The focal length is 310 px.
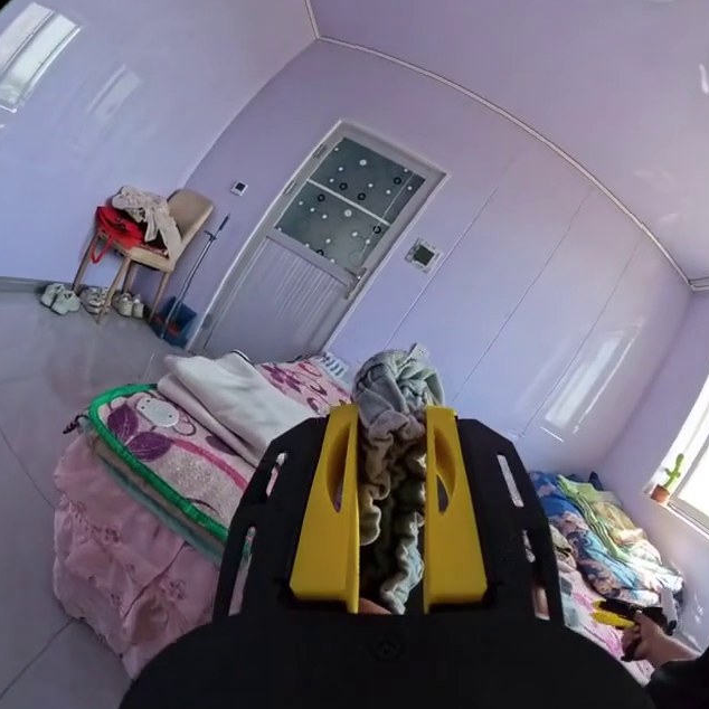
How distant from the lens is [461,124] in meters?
2.185

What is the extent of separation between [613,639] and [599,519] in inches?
38.97

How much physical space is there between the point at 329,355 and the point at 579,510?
6.440 feet

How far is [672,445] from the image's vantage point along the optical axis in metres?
1.511

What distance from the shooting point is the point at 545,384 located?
86.58 inches

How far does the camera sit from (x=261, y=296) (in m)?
2.459

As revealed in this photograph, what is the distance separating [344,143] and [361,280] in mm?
1198

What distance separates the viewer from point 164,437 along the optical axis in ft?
1.626

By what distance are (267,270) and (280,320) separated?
41.7cm

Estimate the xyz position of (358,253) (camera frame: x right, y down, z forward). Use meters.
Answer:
(0.019, -0.772, 2.359)

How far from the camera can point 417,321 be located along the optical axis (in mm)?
2308

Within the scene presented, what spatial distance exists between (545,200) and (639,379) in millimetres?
1785

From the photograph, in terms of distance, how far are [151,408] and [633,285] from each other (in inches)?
129.18

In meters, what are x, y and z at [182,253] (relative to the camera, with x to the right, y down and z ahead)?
(-1.491, -0.903, 2.485)

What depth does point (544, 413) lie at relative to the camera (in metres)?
2.209

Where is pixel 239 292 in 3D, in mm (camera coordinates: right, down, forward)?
(-930, -515, 2479)

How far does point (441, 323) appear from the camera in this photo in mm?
2288

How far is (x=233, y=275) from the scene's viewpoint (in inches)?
97.47
